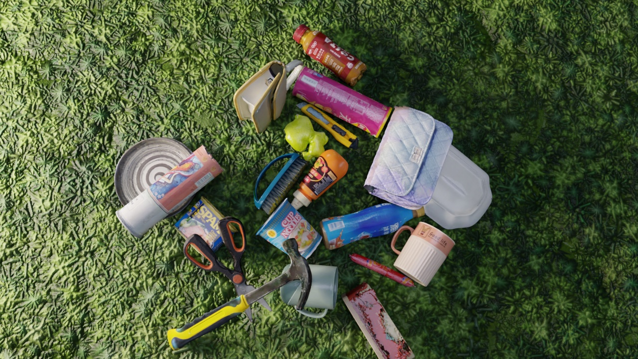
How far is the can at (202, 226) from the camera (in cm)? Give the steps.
Endpoints: (187, 211), (221, 244)
True span ≈ 9.8 cm
Span in pixels = sqrt((221 - 187)^2 + (244 - 211)^2) = 47 px
Focal length ≈ 460 px
Depth = focal length * true span / span in pixels = 460 * 9.8 / 47 = 95.9 cm
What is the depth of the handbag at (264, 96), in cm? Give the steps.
Endpoints: (240, 119), (302, 62)
True span ≈ 17.6 cm
Span in pixels = sqrt((302 - 240)^2 + (119 - 62)^2) = 84 px
Depth = focal length * true span / span in pixels = 460 * 17.6 / 84 = 96.4 cm
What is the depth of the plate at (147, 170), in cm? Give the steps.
Endpoints: (118, 198), (186, 145)
True span ≈ 18.3 cm
Span in pixels = sqrt((186 - 118)^2 + (198 - 145)^2) = 86 px
Depth = focal length * true span / span in pixels = 460 * 18.3 / 86 = 97.9 cm
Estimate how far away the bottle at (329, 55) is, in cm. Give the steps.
Endpoints: (295, 29), (361, 77)
True span ≈ 18.0 cm
Span in pixels = sqrt((361 - 295)^2 + (77 - 29)^2) = 82 px
Depth = focal length * true span / span in pixels = 460 * 18.0 / 82 = 101.0 cm
